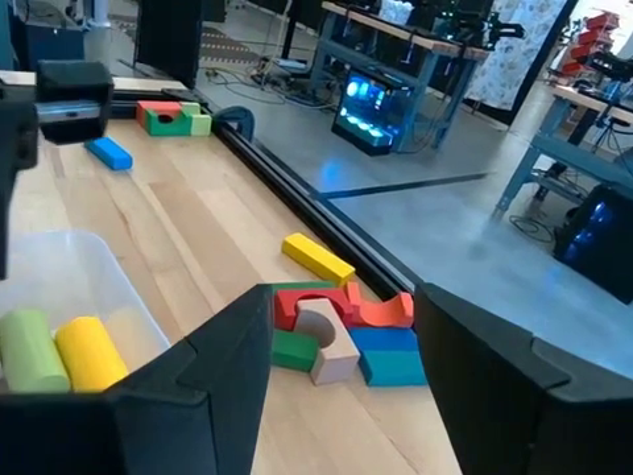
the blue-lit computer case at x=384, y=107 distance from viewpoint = 3.6 m.
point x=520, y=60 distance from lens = 4.2 m.
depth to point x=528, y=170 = 3.0 m.
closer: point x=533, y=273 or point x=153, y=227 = Point x=153, y=227.
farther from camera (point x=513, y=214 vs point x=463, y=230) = Point x=513, y=214.
